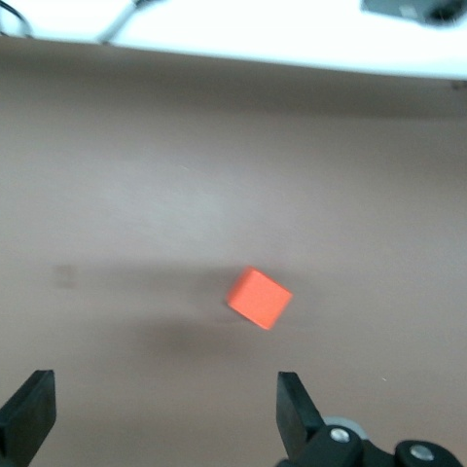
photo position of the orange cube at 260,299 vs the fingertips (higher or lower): Higher.
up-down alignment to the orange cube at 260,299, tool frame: 2.7 centimeters down.
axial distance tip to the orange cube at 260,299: 24.7 centimeters.
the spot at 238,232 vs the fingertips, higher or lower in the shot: Higher.
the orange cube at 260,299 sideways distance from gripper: 8.6 centimeters to the right.
